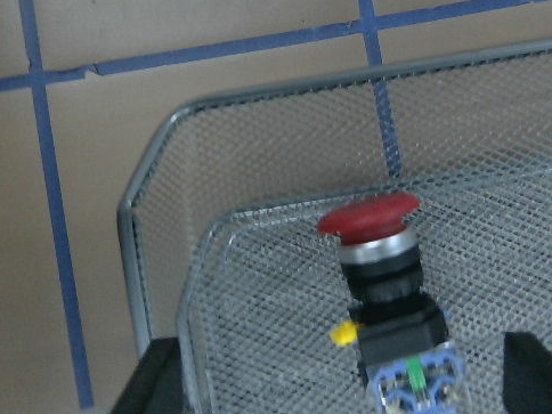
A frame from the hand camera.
The red cap located at (372,219) lies roughly 0.080 metres from the fingertips.
